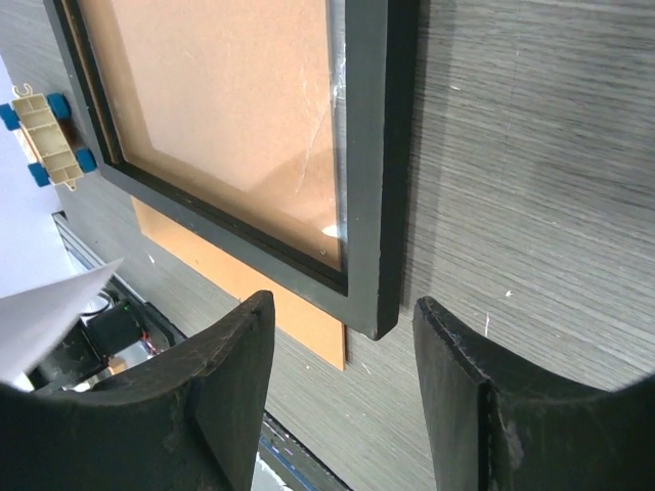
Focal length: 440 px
Depth of the spot at pixel [546, 345] from the viewer (centimetres)? Leave out the unit. 18.8
Roughly how far is the spot at pixel [483, 451] from the spot at pixel [409, 210] in the actual scene (centimetres)? Leave out the unit. 15.2
Give the depth of the spot at pixel [483, 451] relative to the camera. Measure in centimetres. Leave out the unit. 7.0
